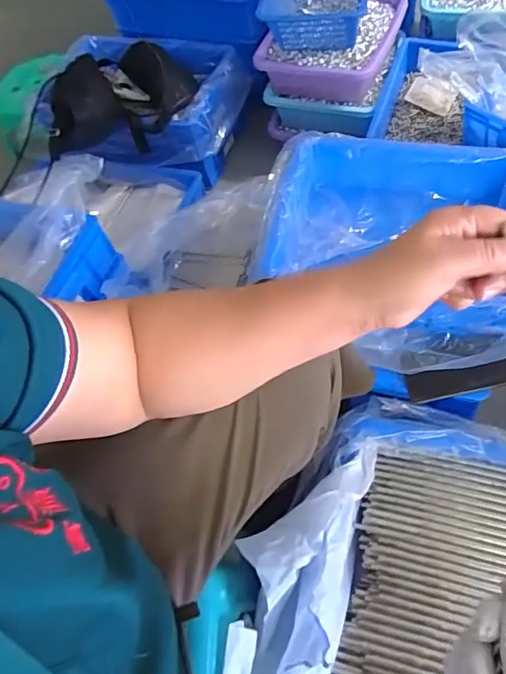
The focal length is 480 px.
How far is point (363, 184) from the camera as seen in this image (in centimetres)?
83.5

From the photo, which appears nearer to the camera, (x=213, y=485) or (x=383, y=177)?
(x=213, y=485)

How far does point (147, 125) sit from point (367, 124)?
495 millimetres

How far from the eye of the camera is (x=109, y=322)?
39.4cm

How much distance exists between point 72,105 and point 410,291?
3.347 ft

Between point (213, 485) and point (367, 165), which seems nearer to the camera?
point (213, 485)

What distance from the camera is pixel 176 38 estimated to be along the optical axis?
49.60 inches

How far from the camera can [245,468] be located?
45.6 cm

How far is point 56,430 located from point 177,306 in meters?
0.114

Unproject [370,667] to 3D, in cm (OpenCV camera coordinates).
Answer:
(14.4, 36.6, 59.4)

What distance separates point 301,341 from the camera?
358mm

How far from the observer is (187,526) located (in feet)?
1.492

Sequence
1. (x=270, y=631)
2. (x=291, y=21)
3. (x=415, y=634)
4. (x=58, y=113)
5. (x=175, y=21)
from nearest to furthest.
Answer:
(x=415, y=634) → (x=270, y=631) → (x=291, y=21) → (x=58, y=113) → (x=175, y=21)

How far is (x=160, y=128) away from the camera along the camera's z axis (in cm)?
108.9

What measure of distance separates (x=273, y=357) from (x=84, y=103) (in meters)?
0.934

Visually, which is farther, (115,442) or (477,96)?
(477,96)

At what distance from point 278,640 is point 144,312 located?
460 mm

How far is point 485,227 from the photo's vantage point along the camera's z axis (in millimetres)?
293

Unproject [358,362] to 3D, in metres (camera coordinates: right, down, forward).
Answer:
(0.145, 0.027, 0.639)

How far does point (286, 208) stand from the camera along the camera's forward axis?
0.750 m

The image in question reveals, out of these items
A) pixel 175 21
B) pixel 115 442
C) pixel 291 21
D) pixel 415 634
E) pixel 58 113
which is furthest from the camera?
pixel 175 21

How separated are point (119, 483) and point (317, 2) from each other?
113.9 cm

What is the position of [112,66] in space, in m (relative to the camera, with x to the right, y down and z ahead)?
(-0.349, -0.716, 1.269)
